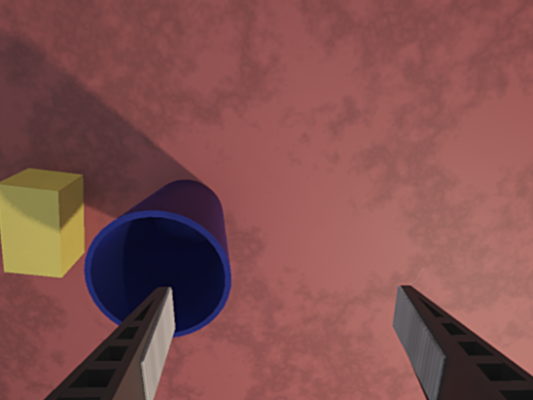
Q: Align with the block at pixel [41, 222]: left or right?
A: Left
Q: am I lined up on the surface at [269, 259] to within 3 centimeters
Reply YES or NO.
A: NO
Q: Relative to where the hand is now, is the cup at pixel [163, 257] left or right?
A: Left
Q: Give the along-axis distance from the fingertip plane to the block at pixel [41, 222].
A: Approx. 9.4 centimeters
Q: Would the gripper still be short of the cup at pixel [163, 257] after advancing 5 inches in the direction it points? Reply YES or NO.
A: NO
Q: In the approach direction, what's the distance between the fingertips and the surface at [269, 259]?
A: Approx. 12.7 centimeters
